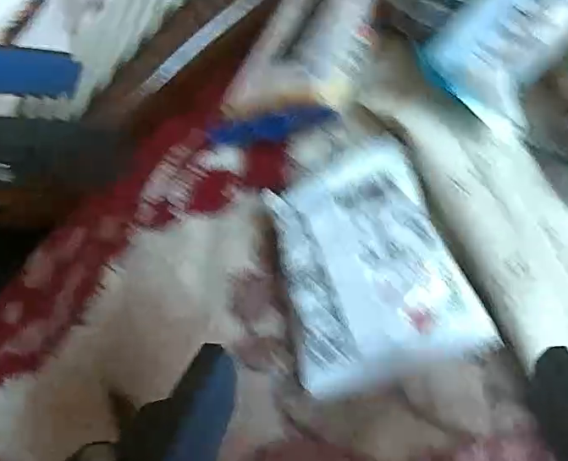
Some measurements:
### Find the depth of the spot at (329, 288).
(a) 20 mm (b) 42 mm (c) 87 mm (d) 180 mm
d

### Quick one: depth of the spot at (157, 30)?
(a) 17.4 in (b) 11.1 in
b

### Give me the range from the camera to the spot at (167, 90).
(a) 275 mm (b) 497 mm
a

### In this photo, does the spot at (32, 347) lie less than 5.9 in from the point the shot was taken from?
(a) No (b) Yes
a

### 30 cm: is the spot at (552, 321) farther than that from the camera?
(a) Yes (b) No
b

